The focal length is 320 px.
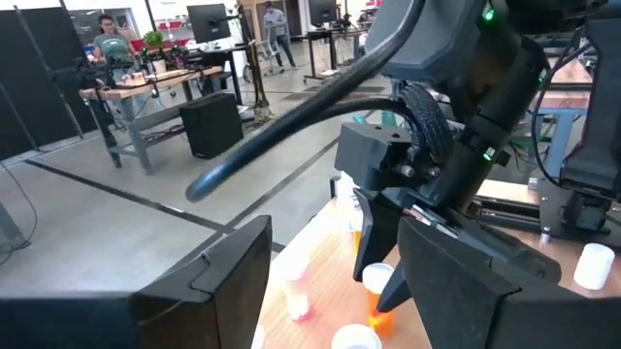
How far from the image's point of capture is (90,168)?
140.04 inches

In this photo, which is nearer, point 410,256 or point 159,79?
point 410,256

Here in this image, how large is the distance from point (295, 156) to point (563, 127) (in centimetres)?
231.2

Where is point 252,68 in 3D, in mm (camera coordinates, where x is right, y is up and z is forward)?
(-850, 1551, 4470)

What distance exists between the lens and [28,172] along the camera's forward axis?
3595 millimetres

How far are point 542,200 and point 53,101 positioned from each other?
5.063 m

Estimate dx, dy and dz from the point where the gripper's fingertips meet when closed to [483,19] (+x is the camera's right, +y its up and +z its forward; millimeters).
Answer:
(82, 104, 58)

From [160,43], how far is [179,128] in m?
0.931

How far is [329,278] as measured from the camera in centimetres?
33.6

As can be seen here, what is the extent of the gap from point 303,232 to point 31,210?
11.161 feet

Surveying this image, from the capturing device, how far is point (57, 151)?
4169mm

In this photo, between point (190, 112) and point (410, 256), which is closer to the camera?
point (410, 256)

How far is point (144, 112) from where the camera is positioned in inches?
135.71

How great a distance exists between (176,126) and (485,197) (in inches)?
146.90

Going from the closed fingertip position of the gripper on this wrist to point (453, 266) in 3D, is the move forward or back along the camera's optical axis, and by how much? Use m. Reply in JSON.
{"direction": "back", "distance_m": 0.036}

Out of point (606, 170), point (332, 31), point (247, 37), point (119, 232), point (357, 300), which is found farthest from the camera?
point (332, 31)

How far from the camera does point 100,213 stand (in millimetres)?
2593

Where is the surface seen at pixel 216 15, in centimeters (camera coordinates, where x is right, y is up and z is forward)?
(-113.3, 192.4, 370.2)

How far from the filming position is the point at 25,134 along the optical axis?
3.765m

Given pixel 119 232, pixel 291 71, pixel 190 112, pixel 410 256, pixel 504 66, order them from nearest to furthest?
1. pixel 410 256
2. pixel 504 66
3. pixel 119 232
4. pixel 190 112
5. pixel 291 71

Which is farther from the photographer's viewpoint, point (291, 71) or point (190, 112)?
point (291, 71)

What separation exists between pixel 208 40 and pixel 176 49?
42.8 cm

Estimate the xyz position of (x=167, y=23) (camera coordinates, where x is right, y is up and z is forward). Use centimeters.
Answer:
(-192.4, 203.7, 413.4)

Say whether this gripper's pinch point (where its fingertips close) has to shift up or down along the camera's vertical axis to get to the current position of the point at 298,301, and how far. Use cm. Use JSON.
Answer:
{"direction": "down", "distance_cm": 9.6}

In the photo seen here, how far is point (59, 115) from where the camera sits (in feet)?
13.091

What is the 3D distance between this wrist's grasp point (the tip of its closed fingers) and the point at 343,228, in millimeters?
311

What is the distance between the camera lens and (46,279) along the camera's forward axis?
1.911m
